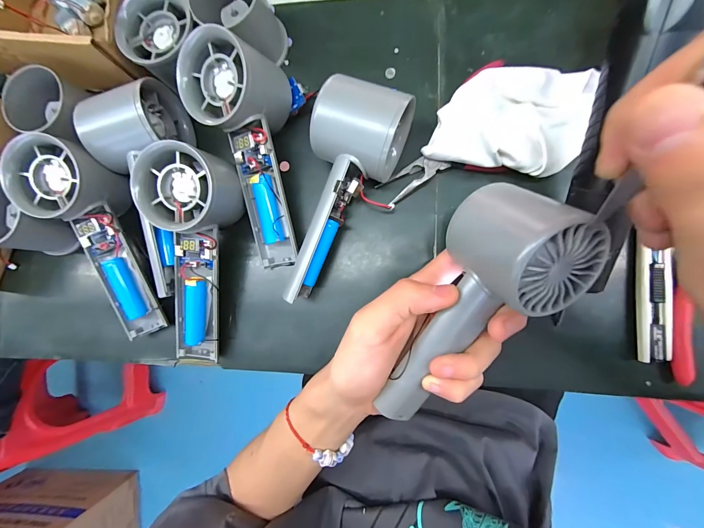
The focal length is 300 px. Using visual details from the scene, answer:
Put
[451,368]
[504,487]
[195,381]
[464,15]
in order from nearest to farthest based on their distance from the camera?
[451,368], [464,15], [504,487], [195,381]

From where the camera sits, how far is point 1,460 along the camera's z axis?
67.4cm

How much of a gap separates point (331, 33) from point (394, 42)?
53mm

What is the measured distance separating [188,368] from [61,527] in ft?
1.544

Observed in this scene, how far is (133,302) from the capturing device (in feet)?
0.786

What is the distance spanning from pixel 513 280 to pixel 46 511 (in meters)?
1.357

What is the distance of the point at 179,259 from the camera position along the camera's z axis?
22.9cm

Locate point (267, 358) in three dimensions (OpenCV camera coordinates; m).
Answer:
(-0.068, 0.076, 0.241)

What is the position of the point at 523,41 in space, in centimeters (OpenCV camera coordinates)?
(12.8, -16.6, 22.6)

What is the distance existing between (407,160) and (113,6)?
233 mm

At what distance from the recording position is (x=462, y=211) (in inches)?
6.88

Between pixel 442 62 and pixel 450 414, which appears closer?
pixel 442 62

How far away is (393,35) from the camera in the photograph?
9.46 inches

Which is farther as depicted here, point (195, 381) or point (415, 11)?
point (195, 381)

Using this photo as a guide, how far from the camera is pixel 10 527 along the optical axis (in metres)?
0.786

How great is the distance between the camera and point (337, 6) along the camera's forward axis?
0.246 metres

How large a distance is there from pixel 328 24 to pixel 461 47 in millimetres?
108

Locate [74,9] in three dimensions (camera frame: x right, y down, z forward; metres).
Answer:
(-0.236, -0.216, 0.257)

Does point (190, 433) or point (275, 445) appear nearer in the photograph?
point (275, 445)

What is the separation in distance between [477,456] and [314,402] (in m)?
0.216

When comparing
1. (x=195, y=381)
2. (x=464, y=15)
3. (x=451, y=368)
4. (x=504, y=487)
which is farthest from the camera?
(x=195, y=381)

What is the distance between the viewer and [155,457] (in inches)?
41.67

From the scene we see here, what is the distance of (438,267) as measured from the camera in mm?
196
